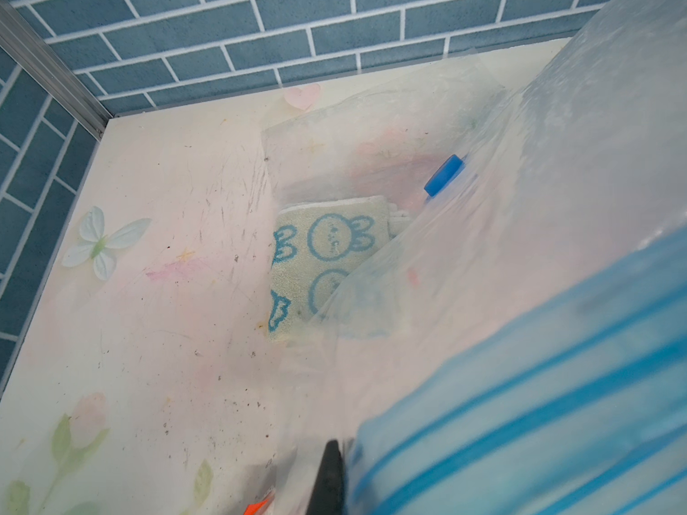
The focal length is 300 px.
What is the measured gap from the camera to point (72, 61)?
1.445ft

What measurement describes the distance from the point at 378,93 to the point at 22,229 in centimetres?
49.2

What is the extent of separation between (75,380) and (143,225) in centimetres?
16.9

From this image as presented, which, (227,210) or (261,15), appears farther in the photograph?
(261,15)

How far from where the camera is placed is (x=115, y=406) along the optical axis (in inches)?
10.97

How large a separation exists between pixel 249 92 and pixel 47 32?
0.26m

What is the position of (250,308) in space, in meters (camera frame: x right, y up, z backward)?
(-0.093, -0.049, -0.301)

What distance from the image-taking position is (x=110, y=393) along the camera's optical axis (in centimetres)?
28.4

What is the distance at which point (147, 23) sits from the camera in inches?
15.73

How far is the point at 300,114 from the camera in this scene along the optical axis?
0.41m

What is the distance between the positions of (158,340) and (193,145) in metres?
0.25

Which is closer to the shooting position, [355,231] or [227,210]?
[355,231]

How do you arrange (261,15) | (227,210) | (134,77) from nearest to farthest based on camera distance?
(227,210), (261,15), (134,77)

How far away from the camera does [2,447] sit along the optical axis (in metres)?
0.28

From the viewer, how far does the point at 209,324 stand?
301mm

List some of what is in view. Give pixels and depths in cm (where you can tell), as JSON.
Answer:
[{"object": "valve cap", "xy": [444, 174]}, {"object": "blue zip strip", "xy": [587, 386]}, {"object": "green bunny towel", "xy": [322, 253], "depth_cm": 28.9}]

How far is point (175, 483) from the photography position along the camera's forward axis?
24.3cm

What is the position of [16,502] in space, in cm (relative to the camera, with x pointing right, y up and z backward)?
(-28.8, -20.1, -25.5)
